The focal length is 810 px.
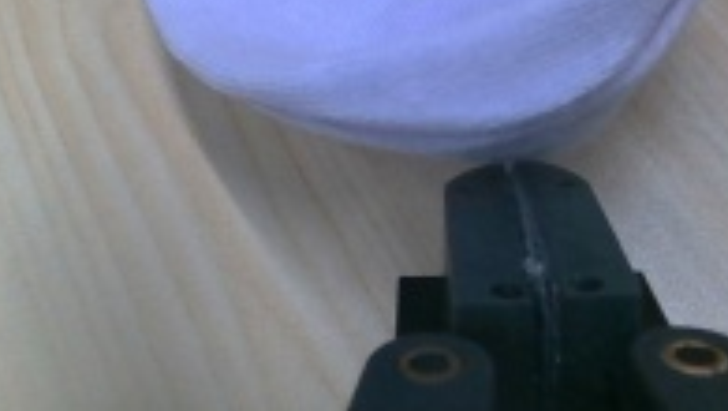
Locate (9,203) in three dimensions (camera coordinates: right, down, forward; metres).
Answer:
(-0.054, 0.000, 0.130)

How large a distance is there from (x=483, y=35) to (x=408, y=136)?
0.052 feet

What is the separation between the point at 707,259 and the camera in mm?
112

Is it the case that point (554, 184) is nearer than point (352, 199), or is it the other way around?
point (554, 184)

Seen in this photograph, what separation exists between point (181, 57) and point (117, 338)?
42 millimetres

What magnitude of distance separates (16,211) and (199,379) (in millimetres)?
40

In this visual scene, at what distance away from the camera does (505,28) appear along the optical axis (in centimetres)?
9.9

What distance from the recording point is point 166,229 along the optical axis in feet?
0.41

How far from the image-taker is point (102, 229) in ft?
0.41

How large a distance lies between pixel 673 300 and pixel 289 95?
6.0 centimetres

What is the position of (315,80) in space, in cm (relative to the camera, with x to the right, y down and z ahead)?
(-0.6, -1.5, 9.9)

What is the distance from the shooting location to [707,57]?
0.12 meters

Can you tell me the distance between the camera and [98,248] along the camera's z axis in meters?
0.13

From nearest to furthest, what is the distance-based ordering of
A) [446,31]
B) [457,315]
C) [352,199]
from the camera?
[457,315] < [446,31] < [352,199]

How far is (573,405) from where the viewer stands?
0.240 ft

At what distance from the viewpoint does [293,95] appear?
0.10 m

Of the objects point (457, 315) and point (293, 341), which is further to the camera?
point (293, 341)

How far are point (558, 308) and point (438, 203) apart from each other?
46mm

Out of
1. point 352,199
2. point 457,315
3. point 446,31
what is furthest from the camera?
point 352,199

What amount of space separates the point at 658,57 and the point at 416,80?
0.122 ft

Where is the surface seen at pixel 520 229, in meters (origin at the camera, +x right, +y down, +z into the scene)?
(0.017, 0.003, 0.084)

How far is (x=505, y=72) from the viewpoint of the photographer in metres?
0.10
